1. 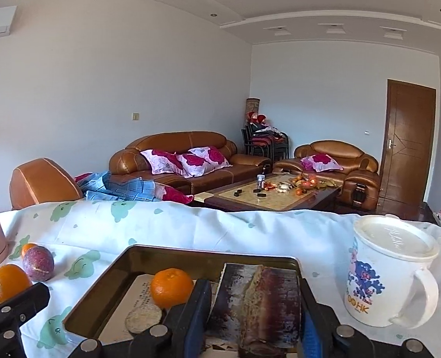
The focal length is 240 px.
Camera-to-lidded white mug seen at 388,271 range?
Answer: ~16 centimetres.
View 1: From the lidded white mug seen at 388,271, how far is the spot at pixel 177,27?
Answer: ~382 centimetres.
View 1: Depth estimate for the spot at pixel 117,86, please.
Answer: ~256 centimetres.
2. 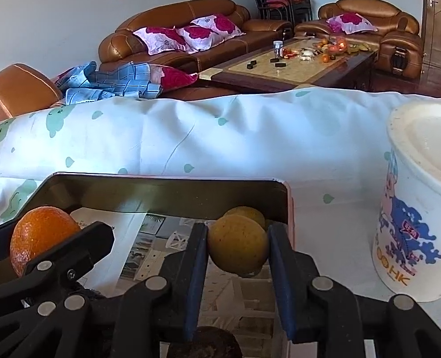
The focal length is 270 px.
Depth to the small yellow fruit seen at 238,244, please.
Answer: ~11 centimetres.
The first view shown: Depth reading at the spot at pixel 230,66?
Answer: ~409 centimetres.
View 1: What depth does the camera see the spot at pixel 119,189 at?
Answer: ~146 centimetres.
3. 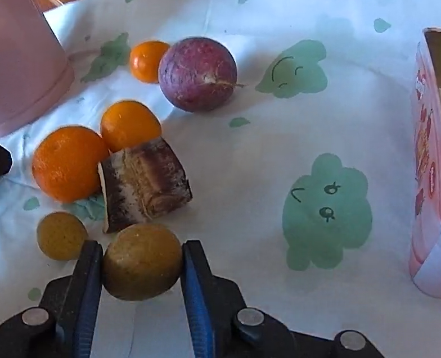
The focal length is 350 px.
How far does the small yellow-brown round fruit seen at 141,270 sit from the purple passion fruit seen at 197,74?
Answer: ~13 centimetres.
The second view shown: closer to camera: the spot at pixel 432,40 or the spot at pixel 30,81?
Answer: The spot at pixel 30,81.
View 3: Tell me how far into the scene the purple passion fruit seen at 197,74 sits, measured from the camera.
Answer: ~20 centimetres.
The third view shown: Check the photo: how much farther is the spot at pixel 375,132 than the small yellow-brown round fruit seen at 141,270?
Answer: ~8 centimetres.
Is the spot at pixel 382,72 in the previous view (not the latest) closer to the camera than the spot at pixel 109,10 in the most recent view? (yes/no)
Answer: No.
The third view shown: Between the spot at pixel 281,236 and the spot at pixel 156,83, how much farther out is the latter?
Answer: ~11 centimetres.
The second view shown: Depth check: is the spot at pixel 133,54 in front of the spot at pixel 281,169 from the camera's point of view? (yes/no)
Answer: No.
